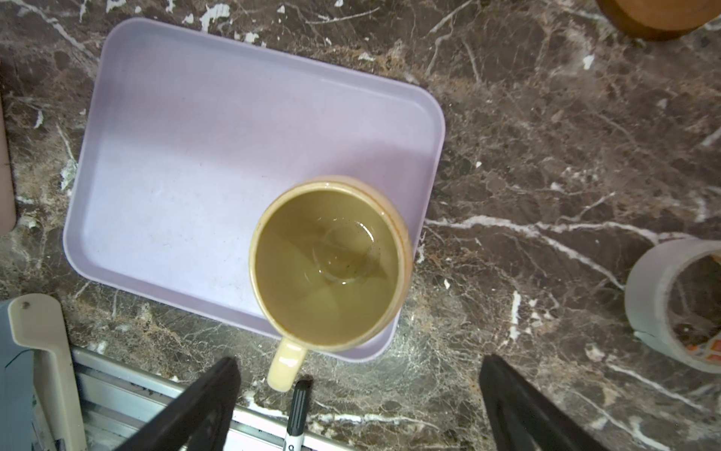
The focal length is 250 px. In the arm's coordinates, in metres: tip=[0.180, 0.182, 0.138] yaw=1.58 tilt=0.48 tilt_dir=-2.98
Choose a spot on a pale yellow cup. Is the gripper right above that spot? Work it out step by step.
Pale yellow cup: pixel (328, 261)
Spot straight below the gripper: (361, 325)
Gap right in the picture ≈ -0.033 m
Gap up in the picture ≈ 0.022 m
Picture right, in the arm's axes = (cos(yaw), sin(yaw)) = (cos(1.58), sin(1.58)) = (-0.009, 1.000)
Picture up, in the arm's axes = (-sin(yaw), cos(yaw)) = (-1.000, -0.009)
Move = gap right * picture right + gap up * picture up = -0.033 * (-0.009, 1.000) + 0.022 * (-1.000, -0.009) = (-0.022, -0.033) m
New position = tip + move = (0.180, 0.182) + (-0.022, -0.033) = (0.158, 0.149) m
Length of the move = sqrt((-0.022)^2 + (-0.033)^2) = 0.040 m
Lined up (within 0.02 m)? 0.040 >= 0.02, so no
